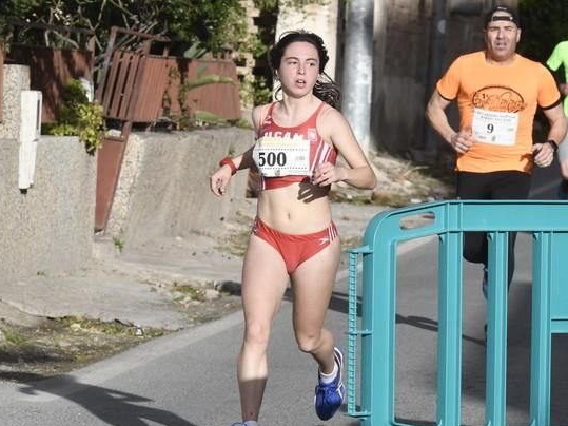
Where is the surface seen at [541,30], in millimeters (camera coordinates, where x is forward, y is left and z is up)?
(31662, -4913, 3494)

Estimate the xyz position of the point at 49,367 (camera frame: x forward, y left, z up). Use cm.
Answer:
(924, 131, -86)

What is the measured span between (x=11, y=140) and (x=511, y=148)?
3748 millimetres

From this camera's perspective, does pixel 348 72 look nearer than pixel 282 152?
No

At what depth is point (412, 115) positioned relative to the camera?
88.1 ft

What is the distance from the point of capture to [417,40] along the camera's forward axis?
2727 cm

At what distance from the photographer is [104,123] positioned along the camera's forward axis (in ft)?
45.2

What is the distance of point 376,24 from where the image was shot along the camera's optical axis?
24436 mm

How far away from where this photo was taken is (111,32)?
47.5ft

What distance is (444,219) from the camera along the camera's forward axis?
16.9ft

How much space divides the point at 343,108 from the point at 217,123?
138 inches

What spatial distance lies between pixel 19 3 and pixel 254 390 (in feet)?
19.8

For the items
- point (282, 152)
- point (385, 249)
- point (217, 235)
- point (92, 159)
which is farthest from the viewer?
point (217, 235)

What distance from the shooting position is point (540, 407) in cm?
531

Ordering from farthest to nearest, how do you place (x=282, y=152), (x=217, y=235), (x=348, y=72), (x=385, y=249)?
1. (x=348, y=72)
2. (x=217, y=235)
3. (x=282, y=152)
4. (x=385, y=249)

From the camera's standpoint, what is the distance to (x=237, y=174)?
57.2 feet

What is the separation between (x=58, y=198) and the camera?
1227 centimetres

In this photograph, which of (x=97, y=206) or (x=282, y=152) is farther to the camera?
(x=97, y=206)

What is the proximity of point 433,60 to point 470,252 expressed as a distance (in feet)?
57.1

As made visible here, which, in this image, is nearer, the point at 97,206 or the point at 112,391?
the point at 112,391

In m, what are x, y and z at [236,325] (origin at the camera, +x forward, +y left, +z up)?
(10.78, 0.31, -0.73)

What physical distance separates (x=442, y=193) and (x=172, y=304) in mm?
10010

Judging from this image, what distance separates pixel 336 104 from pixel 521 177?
244 centimetres
